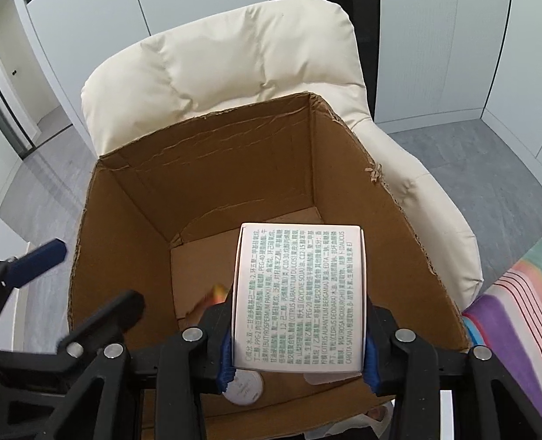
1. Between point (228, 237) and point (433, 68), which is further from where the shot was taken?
I think point (433, 68).
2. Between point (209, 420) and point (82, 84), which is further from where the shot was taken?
I think point (82, 84).
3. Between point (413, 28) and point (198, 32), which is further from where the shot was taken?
I think point (413, 28).
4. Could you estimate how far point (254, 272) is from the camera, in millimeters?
Maybe 91 mm.
